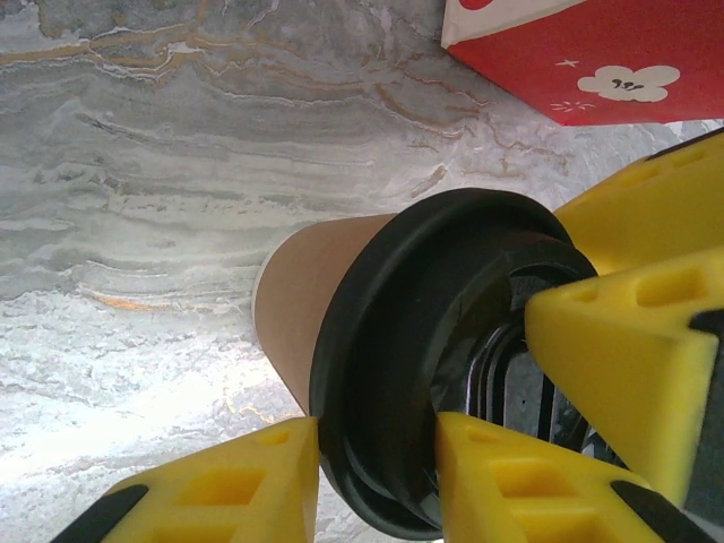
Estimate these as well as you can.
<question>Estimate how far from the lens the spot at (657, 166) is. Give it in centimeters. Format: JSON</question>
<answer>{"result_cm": 12.3}</answer>
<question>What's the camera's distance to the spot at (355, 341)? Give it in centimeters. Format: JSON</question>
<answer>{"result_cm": 8.9}</answer>
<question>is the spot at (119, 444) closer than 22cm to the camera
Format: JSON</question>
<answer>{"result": true}</answer>
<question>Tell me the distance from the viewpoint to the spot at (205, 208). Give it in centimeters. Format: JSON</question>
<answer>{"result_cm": 15.8}</answer>
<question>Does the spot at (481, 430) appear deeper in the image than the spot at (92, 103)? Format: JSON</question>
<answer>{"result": false}</answer>
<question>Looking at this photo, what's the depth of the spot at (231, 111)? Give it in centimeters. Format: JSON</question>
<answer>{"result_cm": 15.7}</answer>
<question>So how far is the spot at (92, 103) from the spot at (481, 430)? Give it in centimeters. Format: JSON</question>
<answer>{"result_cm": 14.3}</answer>
